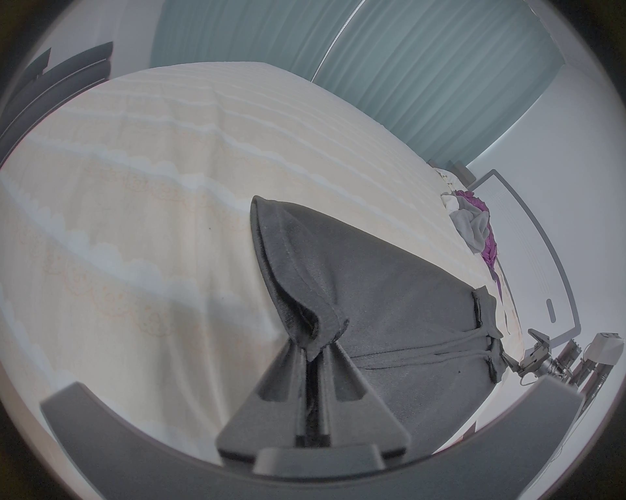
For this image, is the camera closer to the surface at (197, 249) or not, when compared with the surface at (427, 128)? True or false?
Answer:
true
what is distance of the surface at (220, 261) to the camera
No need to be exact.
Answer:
About 9 centimeters.
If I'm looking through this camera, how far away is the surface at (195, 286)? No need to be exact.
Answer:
About 8 centimeters from the camera.
